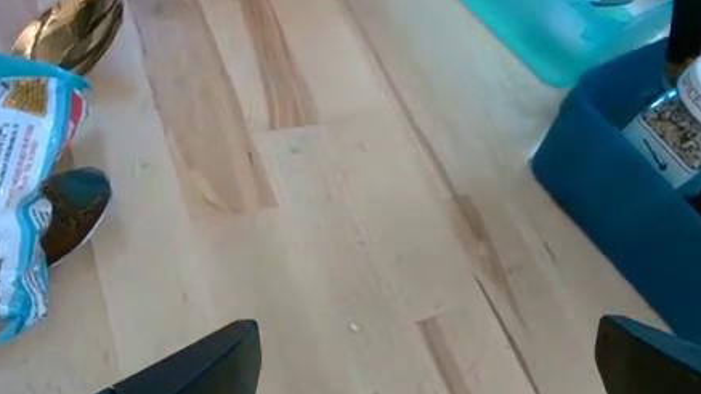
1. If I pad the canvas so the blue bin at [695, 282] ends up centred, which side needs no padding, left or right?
left
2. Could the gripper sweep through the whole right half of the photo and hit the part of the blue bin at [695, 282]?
yes
